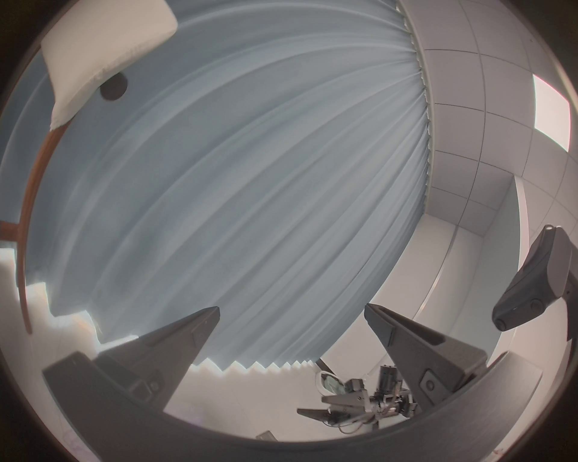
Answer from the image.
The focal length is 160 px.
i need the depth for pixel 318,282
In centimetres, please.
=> roughly 78.4 cm
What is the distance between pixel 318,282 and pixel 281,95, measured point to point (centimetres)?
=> roughly 79.9 cm
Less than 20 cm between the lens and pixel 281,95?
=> no
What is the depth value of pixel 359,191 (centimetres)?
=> roughly 71.0 cm
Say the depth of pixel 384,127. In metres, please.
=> roughly 0.635 m
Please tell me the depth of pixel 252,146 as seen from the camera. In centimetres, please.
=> roughly 37.0 cm
